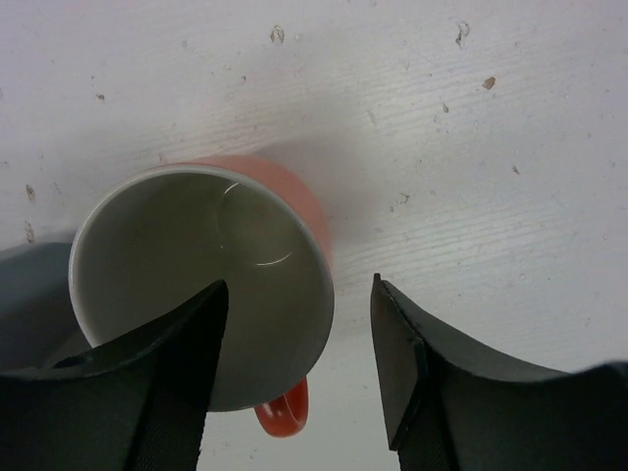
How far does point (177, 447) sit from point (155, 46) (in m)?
0.183

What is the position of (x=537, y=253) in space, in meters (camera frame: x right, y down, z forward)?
(0.121, 0.008, 0.212)

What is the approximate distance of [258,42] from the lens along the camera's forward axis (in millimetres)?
188

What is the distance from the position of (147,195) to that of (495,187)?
0.169 metres

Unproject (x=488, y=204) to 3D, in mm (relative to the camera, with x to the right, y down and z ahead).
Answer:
(91, -18, 206)

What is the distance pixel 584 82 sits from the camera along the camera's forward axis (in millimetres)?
187

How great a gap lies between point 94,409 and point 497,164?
0.201m

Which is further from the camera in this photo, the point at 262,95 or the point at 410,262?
the point at 410,262

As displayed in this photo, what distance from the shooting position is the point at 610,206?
0.203 metres

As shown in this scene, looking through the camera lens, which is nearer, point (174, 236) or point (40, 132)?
point (174, 236)

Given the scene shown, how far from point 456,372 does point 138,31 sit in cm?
21.0

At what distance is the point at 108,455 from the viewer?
6.6 cm

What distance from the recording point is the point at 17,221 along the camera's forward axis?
220 millimetres

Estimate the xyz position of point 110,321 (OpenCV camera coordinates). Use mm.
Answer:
(-71, 28, 128)

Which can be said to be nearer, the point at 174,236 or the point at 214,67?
the point at 174,236

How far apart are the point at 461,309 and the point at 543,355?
6.0cm

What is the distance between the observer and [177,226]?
6.68 inches

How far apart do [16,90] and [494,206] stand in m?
0.261

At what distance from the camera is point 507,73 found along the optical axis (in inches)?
7.37

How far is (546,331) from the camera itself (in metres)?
0.225

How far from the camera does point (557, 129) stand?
193 millimetres
